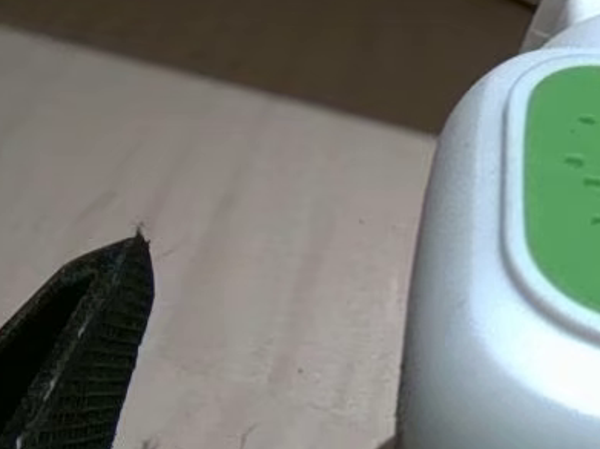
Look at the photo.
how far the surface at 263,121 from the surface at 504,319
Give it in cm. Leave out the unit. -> 15.4
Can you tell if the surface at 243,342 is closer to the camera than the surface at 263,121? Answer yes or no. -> Yes
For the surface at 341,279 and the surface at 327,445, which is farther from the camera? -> surface at 341,279
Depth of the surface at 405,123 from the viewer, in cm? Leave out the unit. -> 22.6
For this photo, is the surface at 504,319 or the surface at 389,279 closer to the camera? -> surface at 504,319
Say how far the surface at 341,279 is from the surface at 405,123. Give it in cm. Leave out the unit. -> 5.2
